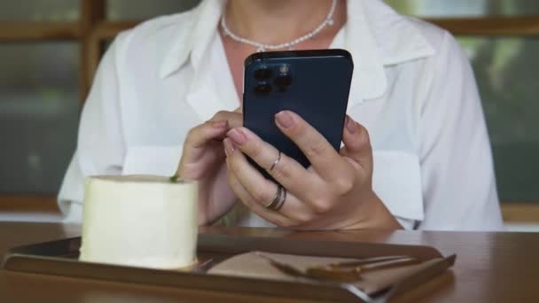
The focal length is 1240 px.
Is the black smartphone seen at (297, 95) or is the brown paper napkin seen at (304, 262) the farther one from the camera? black smartphone
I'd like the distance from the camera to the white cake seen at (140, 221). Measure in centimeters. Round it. 83
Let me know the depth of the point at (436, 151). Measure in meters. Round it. 1.38
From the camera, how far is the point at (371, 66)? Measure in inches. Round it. 56
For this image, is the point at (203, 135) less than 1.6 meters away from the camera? Yep.
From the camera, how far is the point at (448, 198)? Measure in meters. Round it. 1.37
